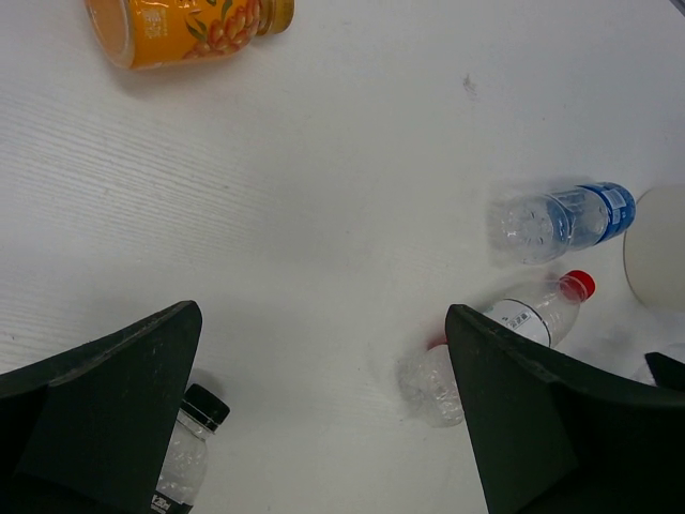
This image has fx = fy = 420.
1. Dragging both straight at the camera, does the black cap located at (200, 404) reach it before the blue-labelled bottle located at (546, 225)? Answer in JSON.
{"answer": "yes"}
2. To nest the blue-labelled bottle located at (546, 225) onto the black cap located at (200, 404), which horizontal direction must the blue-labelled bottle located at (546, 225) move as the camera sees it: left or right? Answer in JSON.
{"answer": "left"}
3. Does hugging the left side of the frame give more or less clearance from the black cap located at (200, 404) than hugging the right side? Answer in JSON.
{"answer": "less"}
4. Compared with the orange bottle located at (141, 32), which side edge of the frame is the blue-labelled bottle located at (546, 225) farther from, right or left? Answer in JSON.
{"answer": "left"}
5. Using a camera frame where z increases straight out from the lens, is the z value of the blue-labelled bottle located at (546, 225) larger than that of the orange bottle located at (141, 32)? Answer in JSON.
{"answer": "yes"}
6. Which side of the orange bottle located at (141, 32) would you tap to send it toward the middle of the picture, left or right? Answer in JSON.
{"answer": "left"}
